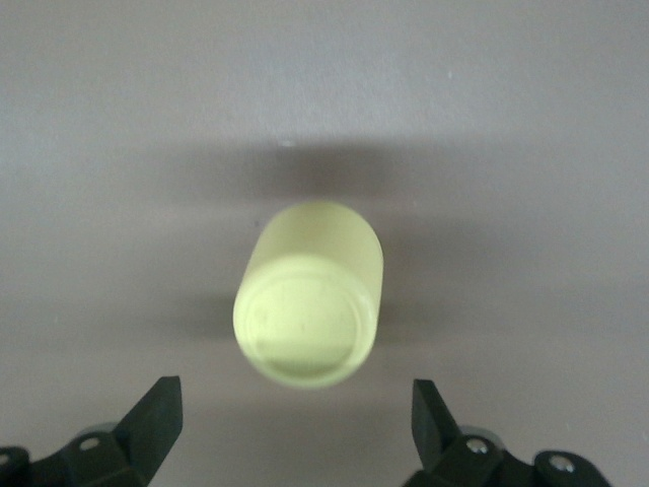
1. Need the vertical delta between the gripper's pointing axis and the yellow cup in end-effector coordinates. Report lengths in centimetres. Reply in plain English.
It's 4.0 centimeters up.
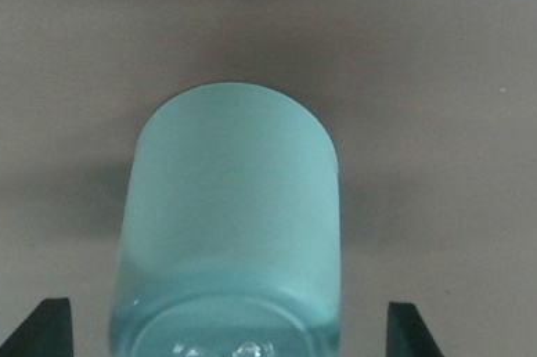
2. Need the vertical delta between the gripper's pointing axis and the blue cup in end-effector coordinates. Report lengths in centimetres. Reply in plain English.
It's 2.7 centimeters up.
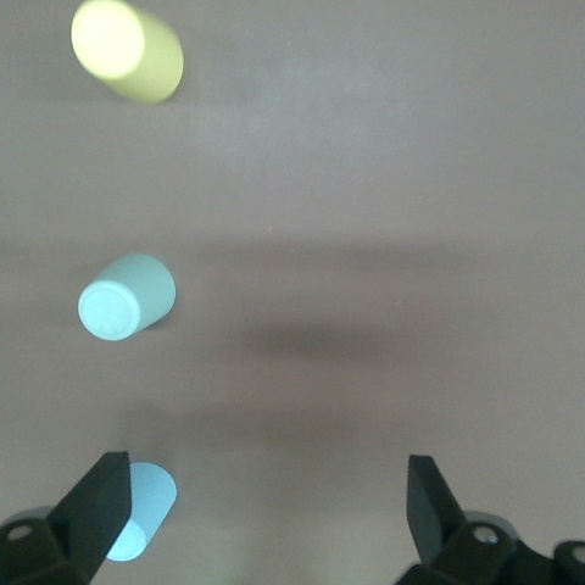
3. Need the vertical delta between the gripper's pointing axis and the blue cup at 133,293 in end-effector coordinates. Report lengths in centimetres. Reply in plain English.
It's 3.1 centimeters up.
